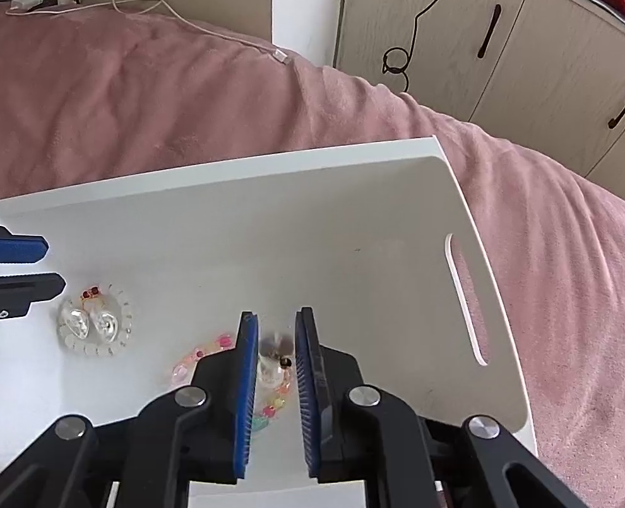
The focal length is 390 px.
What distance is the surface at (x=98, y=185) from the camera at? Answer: 19.7 cm
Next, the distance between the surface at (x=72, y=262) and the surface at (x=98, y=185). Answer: 8.9 cm
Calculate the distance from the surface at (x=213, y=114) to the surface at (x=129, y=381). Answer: 24.5 cm
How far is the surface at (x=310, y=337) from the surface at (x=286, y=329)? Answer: 16.0 cm
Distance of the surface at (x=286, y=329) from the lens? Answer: 26.3 cm
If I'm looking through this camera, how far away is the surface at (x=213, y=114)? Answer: 33.8 cm
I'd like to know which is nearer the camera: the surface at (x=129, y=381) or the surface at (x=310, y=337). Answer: The surface at (x=310, y=337)
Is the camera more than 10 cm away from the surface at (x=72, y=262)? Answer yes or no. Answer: Yes
